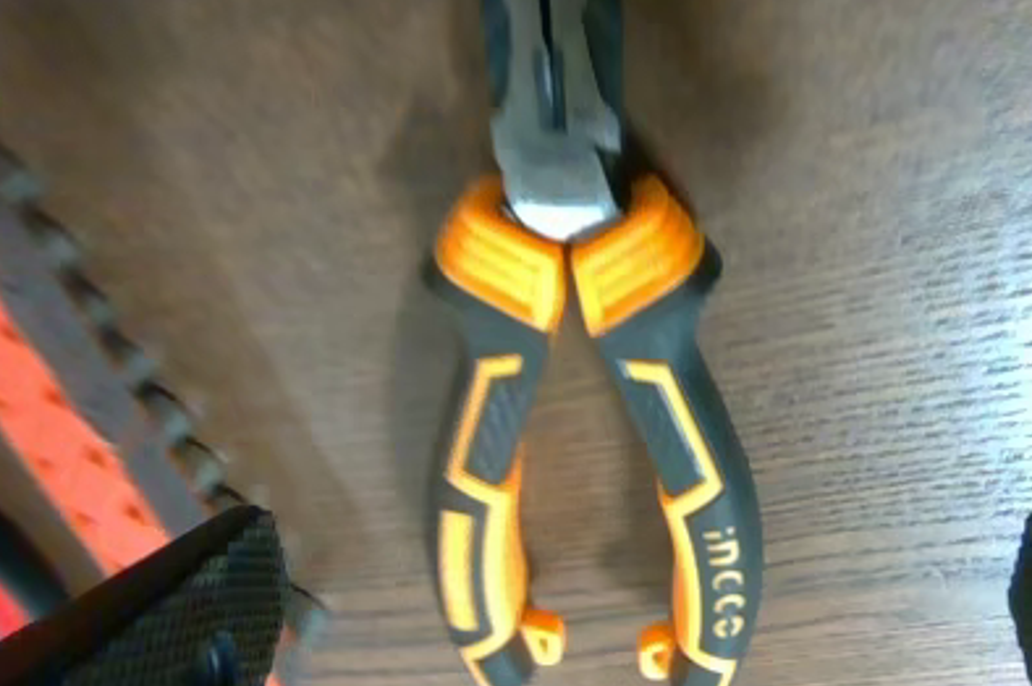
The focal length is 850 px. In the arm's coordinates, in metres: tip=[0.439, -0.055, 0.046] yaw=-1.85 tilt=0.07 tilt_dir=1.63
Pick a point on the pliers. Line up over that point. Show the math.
Pliers: at (556, 218)
Going straight down, the gripper lands at: (654, 378)
Error right in the picture ~ -0.014 m
Error up in the picture ~ 0.024 m
Picture right, in the arm's axes = (cos(yaw), sin(yaw)) = (cos(-1.85), sin(-1.85)) = (-0.276, -0.961)
Picture up, in the arm's axes = (-sin(yaw), cos(yaw)) = (0.961, -0.276)
Move = error right * picture right + error up * picture up = -0.014 * (-0.276, -0.961) + 0.024 * (0.961, -0.276) = (0.027, 0.007) m
Goal = tip + move = (0.439, -0.055) + (0.027, 0.007) = (0.466, -0.048) m
Distance to move = sqrt(0.027**2 + 0.007**2) = 0.028 m
Already lined up (within 0.02 m)? 0.028 >= 0.02, so no
